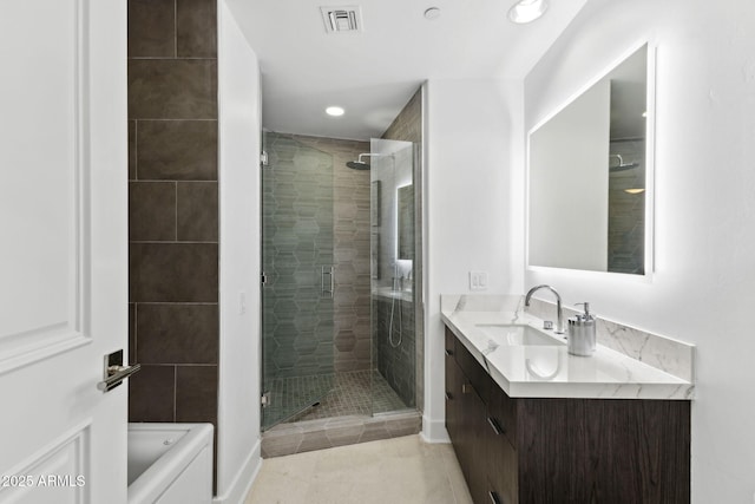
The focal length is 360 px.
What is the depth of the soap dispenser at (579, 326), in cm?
142.9
